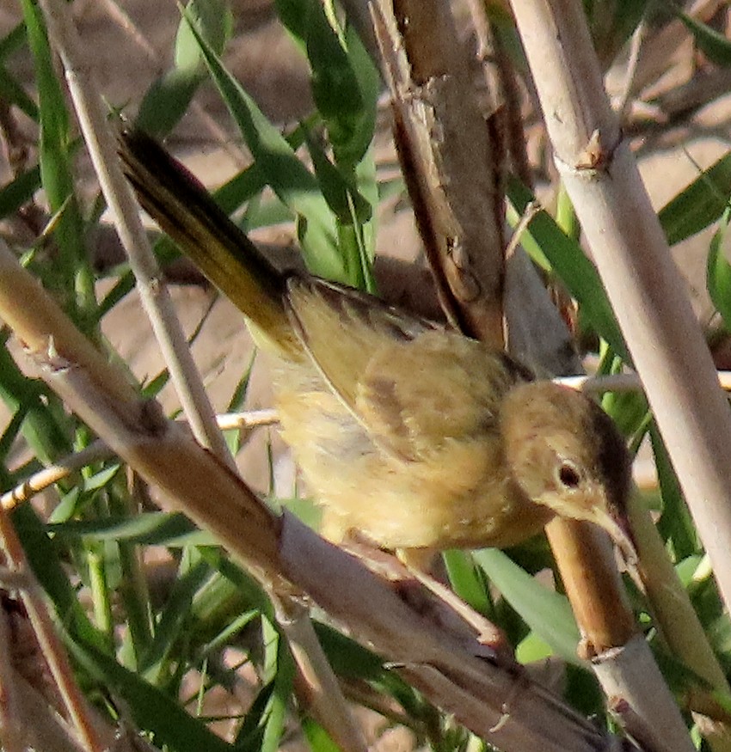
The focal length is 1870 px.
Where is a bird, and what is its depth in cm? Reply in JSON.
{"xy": [397, 400], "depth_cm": 32.7}
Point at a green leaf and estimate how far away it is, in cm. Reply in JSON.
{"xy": [281, 173], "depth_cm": 29.3}
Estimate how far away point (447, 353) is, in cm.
32.7
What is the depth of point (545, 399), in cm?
28.9
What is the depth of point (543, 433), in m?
0.291
